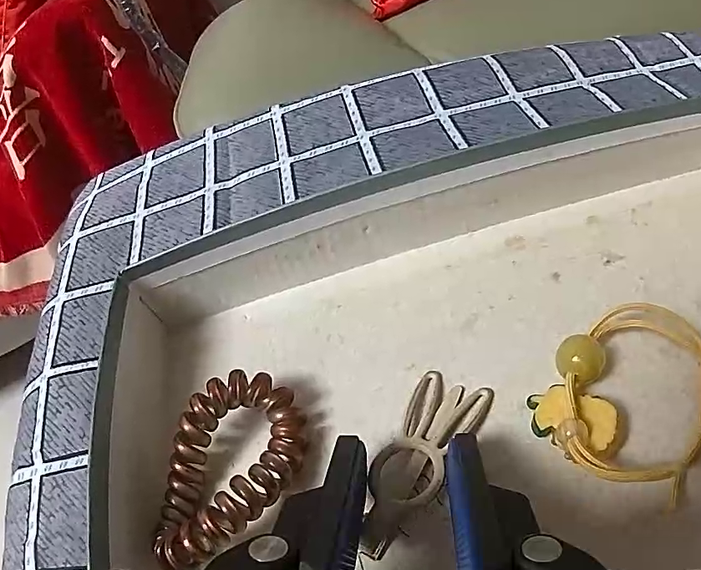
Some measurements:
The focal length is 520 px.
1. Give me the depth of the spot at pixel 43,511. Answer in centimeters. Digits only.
14.9
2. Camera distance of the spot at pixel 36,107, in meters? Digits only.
0.551
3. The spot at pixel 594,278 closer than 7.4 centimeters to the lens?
Nope
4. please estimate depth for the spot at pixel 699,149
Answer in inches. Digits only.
6.3
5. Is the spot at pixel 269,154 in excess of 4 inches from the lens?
Yep
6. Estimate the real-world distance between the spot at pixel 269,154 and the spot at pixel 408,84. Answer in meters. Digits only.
0.080
